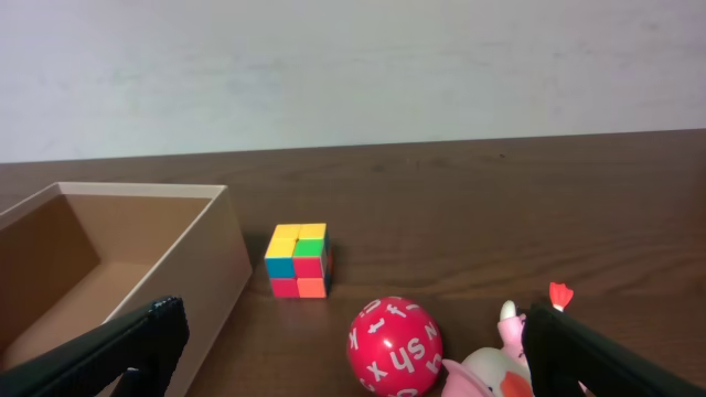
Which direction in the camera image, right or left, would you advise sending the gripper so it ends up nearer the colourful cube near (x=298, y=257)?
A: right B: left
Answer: B
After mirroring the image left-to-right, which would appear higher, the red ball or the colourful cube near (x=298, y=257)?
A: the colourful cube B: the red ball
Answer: A
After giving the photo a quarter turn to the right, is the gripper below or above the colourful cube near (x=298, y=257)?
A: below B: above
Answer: A
